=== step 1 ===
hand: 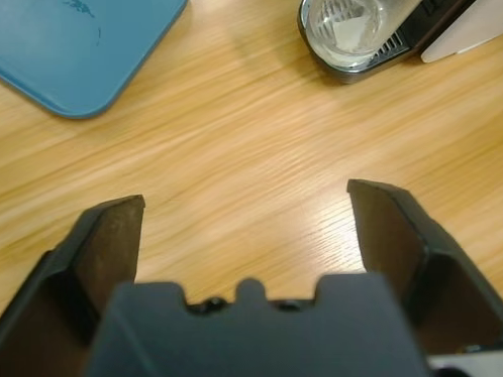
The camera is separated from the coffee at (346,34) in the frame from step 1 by 22.8 cm.
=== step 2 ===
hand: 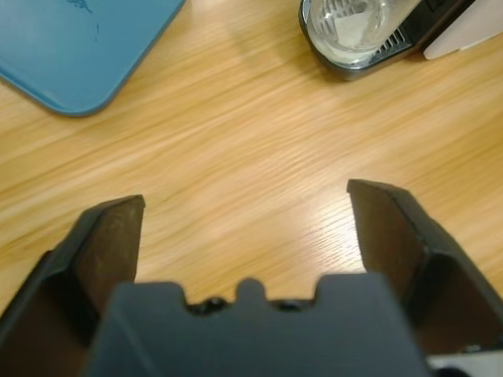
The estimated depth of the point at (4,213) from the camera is 22.8 cm.
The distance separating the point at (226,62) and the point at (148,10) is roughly 8.0 cm.
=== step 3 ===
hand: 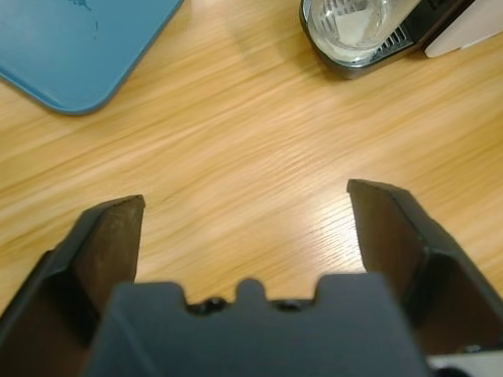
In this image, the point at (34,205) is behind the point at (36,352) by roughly 16.8 cm.
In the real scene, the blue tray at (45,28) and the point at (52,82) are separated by 4.8 cm, point to point.
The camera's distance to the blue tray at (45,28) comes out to 25.5 cm.
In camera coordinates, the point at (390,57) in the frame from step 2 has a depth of 26.1 cm.
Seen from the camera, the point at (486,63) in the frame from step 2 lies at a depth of 29.5 cm.
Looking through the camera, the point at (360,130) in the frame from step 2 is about 27.1 cm away.
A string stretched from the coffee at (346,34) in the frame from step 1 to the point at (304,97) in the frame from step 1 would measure 6.0 cm.
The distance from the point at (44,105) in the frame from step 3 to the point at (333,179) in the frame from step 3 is 24.5 cm.
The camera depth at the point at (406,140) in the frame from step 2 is 27.3 cm.
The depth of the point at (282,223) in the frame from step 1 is 25.2 cm.
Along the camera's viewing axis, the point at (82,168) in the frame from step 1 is 24.3 cm out.
